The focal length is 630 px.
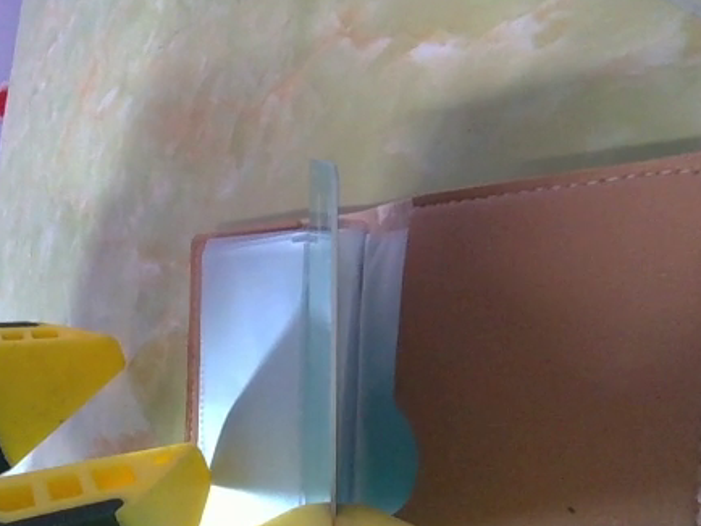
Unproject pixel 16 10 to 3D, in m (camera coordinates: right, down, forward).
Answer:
(-0.339, -0.257, 0.629)

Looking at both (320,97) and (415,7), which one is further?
(320,97)

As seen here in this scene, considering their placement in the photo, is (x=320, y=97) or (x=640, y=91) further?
(x=320, y=97)

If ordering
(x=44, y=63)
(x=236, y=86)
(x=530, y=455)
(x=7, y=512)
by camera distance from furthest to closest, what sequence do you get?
(x=44, y=63) → (x=236, y=86) → (x=7, y=512) → (x=530, y=455)

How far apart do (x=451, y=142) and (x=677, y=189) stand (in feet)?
0.172

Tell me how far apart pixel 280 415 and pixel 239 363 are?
0.066ft

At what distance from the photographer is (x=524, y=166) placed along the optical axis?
12.2cm

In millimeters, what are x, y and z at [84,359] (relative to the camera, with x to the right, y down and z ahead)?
(-107, 39, 246)

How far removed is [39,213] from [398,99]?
1.106ft

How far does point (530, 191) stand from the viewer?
114 mm

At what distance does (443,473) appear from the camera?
0.119m

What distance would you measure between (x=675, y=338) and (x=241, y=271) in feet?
0.365

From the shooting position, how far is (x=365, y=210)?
0.505 feet

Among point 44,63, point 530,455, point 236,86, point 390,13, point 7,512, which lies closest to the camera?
point 530,455

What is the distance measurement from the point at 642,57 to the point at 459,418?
7.0 cm

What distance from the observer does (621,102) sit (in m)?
0.109

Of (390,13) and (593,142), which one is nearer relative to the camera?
(593,142)

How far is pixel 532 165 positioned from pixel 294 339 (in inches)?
2.75

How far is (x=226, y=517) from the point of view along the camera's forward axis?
0.170m

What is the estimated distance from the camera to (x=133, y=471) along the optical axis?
0.511ft

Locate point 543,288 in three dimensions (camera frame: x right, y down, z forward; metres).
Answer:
(0.033, 0.004, 0.109)

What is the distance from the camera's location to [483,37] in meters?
0.135

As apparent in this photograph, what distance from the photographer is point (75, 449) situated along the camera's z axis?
0.296 metres
